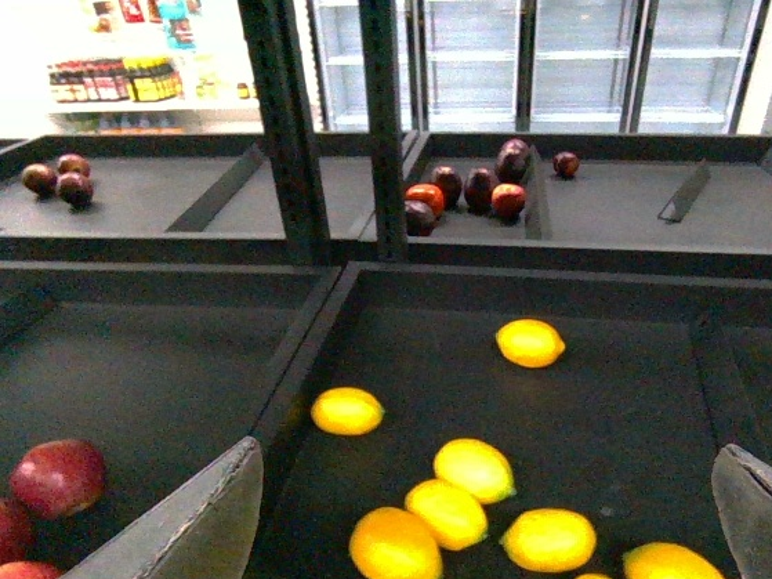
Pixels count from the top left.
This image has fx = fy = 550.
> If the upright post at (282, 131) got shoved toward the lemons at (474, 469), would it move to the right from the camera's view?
yes
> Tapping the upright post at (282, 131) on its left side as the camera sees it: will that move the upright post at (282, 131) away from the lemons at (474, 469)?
no
